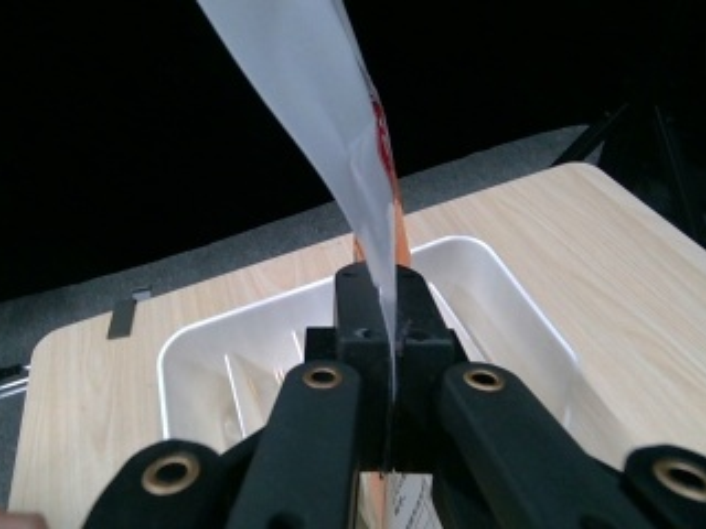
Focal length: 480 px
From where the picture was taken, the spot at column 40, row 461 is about 362mm away.
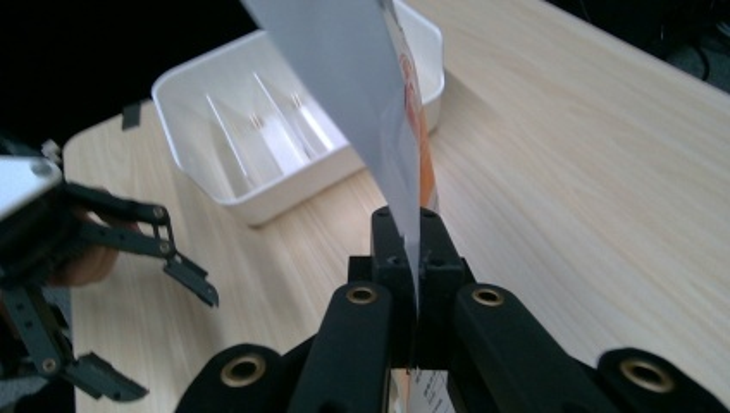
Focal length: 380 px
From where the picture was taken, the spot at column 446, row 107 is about 386mm away.
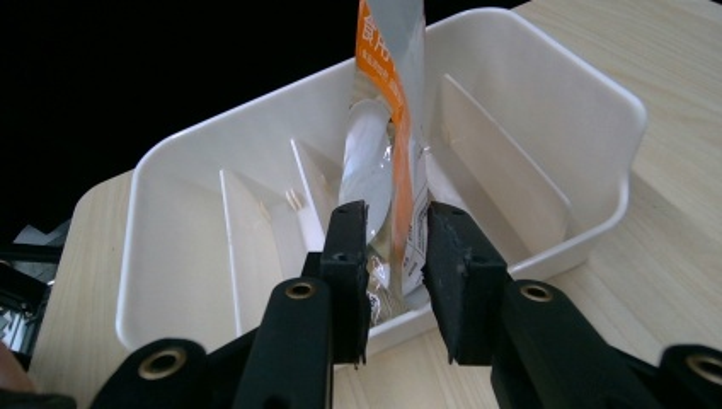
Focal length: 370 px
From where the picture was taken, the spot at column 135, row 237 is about 181mm away.
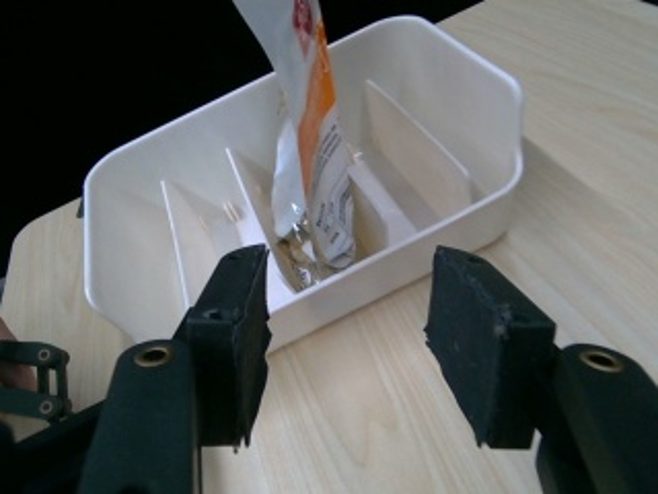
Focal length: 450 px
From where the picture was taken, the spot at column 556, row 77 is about 356mm away.
